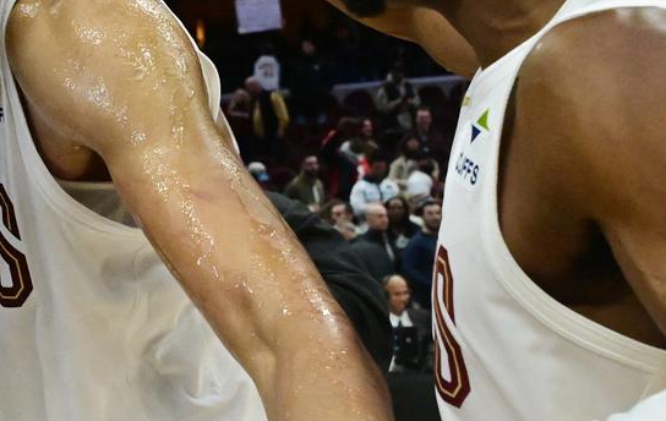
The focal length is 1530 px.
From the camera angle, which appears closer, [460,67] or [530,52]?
[530,52]

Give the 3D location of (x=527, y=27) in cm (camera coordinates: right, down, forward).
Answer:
(22, -21, 177)

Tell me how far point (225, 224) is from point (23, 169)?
2.04 feet

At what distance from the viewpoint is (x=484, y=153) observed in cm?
167

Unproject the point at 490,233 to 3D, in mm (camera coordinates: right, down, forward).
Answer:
(164, 23, 1627)

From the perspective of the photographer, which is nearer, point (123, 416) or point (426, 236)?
point (123, 416)

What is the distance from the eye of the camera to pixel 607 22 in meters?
1.51

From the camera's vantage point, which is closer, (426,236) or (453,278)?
(453,278)

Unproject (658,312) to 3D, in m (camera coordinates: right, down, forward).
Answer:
(0.30, 0.09, 1.45)

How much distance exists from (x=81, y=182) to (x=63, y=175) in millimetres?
30

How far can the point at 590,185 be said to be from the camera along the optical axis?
146cm

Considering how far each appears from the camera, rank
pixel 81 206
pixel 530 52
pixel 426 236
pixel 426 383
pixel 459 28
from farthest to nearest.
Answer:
pixel 426 236 > pixel 426 383 > pixel 81 206 > pixel 459 28 > pixel 530 52

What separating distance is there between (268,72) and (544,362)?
15.7 meters

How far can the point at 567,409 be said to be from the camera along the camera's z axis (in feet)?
5.43

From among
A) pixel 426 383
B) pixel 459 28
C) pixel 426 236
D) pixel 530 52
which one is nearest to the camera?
pixel 530 52

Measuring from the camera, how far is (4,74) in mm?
2252

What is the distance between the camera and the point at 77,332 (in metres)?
2.28

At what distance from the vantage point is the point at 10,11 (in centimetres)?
222

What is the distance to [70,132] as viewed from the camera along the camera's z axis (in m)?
2.03

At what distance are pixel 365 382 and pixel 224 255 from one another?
0.79 ft

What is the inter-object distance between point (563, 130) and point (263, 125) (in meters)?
15.0

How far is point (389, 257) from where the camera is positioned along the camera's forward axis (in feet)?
39.2

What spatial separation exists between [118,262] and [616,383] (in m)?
0.90
